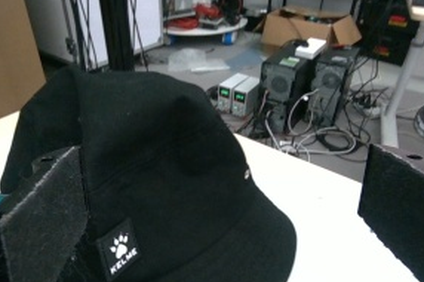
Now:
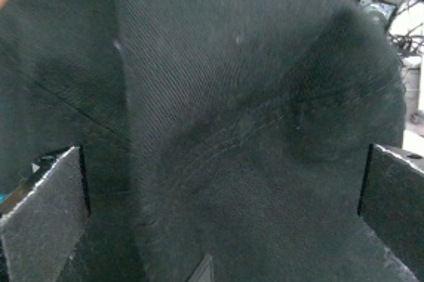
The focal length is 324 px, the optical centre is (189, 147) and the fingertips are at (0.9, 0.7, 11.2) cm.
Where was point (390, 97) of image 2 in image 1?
[220, 134]
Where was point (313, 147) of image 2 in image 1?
[190, 165]
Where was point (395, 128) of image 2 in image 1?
[231, 151]
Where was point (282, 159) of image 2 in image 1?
[176, 173]
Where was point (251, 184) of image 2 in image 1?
[157, 186]
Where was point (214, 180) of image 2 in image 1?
[134, 183]
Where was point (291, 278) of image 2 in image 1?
[186, 242]
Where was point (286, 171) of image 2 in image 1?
[179, 179]
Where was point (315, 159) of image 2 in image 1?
[194, 172]
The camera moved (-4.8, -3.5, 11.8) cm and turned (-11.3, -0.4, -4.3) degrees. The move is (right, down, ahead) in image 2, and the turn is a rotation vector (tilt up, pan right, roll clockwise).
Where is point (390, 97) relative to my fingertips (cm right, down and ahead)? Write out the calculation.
In image 1: (220, 134)
Lens distortion: small
With the camera's turn undone = (220, 134) rotated by (11.3, 0.4, 4.3) degrees = (227, 71)
Shift in x = 227 − 390 = -163 px
Pixels from centre = 227 − 189 = 38 px
Depth = (focal length × move right − pixels from centre × move ahead) / shift = (324 × (-4.8) − 38 × 11.8) / (-163) = (-1555.2 − 448.4) / (-163) = -2003.6 / (-163) = 12.3 cm
Right of the camera = (x − centre x) × depth / focal length = (390 − 189) × 12.3 / 324 = 7.6 cm
Down from the camera = (y − centre y) × depth / focal length = (97 − 147) × 12.3 / 324 = -1.9 cm
From the fingertips = (right, down, depth) − fingertips = (7.6, -1.9, 12.3) − (0.9, 0.7, 11.2) = (6.7, -2.6, 1.1) cm
Would the fingertips close on that exact spot? no
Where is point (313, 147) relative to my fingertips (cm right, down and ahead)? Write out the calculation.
In image 1: (190, 165)
Lens distortion: small
With the camera's turn undone = (190, 165) rotated by (11.3, 0.4, 4.3) degrees = (193, 101)
Shift in x = 193 − 313 = -120 px
Pixels from centre = 193 − 189 = 4 px
Depth = (focal length × move right − pixels from centre × move ahead) / shift = (324 × (-4.8) − 4 × 11.8) / (-120) = (-1555.2 − 47.2) / (-120) = -1602.4 / (-120) = 13.4 cm
Right of the camera = (x − centre x) × depth / focal length = (313 − 189) × 13.4 / 324 = 5.1 cm
Down from the camera = (y − centre y) × depth / focal length = (147 − 147) × 13.4 / 324 = 0.0 cm
From the fingertips = (right, down, depth) − fingertips = (5.1, 0.0, 13.4) − (0.9, 0.7, 11.2) = (4.2, -0.7, 2.2) cm
Would the fingertips close on that exact spot? no
